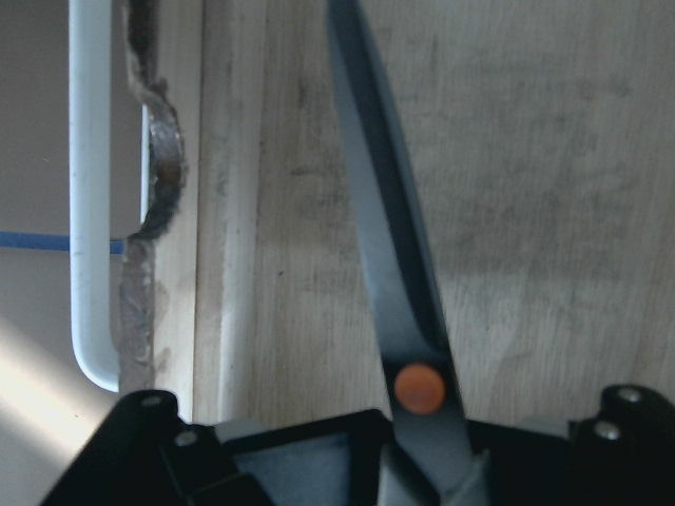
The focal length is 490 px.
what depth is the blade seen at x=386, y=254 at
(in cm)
10.1

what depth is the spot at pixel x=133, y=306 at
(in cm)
13.9

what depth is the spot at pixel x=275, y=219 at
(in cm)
20.0

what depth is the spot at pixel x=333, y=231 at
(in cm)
19.8

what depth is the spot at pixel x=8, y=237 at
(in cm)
31.1

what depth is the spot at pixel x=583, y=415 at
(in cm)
20.0

